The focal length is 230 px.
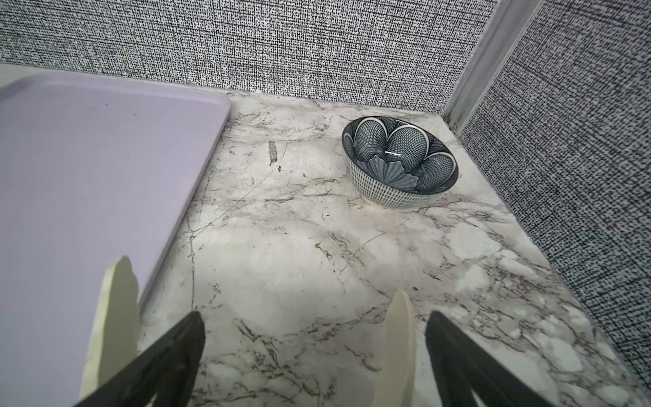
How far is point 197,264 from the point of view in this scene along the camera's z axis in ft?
0.60

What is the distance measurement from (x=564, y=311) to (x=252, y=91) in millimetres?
464

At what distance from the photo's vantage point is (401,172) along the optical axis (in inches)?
10.50

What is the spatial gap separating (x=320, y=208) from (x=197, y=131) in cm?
18.8

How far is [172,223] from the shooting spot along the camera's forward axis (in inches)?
7.88

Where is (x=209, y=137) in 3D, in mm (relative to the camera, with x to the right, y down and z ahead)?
(-133, -68, 286)

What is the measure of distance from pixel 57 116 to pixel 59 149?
2.86 inches

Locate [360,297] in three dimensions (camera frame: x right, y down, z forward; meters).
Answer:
(0.036, 0.077, 0.183)

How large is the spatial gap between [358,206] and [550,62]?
33.8 centimetres

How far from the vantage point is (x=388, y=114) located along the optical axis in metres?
0.40

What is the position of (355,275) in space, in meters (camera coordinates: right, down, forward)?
(0.034, 0.064, 0.194)

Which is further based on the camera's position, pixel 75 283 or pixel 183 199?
pixel 183 199

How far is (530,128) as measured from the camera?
33.3 cm

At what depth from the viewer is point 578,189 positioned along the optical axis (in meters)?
0.27

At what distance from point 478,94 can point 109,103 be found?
0.58 metres

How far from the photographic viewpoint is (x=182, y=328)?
80mm

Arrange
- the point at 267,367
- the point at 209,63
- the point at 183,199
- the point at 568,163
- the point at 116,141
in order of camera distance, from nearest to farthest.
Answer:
1. the point at 267,367
2. the point at 183,199
3. the point at 116,141
4. the point at 568,163
5. the point at 209,63

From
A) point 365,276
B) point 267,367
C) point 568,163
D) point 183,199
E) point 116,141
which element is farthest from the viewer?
point 568,163

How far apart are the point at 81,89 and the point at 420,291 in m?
0.50

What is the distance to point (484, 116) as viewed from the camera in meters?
0.40

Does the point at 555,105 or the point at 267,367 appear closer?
the point at 267,367

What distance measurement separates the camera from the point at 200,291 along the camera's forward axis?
170 millimetres
